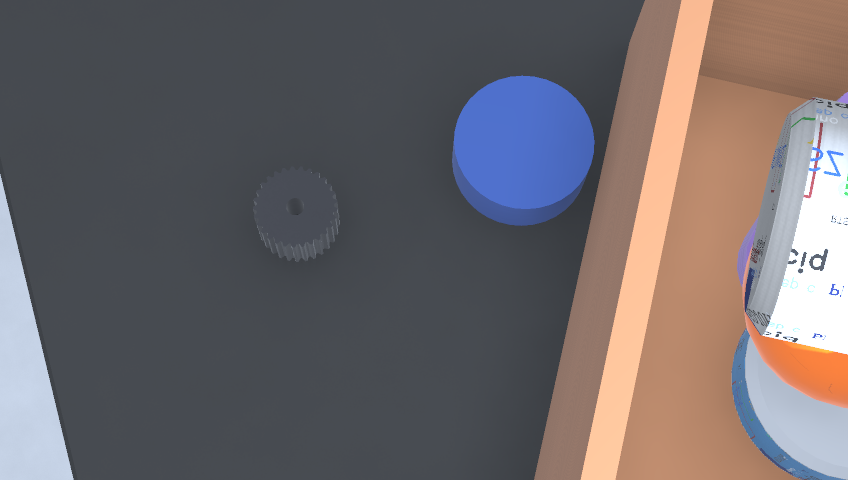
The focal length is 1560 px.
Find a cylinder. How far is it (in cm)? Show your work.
Pixel: (522, 150)
Opposite edges: (504, 223), (540, 78)
Size in pixels = sqrt((540 - 504)^2 + (223 - 78)^2) = 149 px
Physical size: about 6.3 cm
Depth = focal length * physical size / size in pixels = 1560 * 6.3 / 149 = 66.0 cm
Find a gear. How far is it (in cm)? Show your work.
Pixel: (290, 202)
Opposite edges: (290, 168), (302, 257)
Size in pixels = sqrt((302 - 290)^2 + (257 - 168)^2) = 90 px
Physical size: about 3.8 cm
Depth = focal length * physical size / size in pixels = 1560 * 3.8 / 90 = 65.9 cm
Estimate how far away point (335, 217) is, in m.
0.643
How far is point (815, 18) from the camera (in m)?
0.605
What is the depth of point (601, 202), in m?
0.621
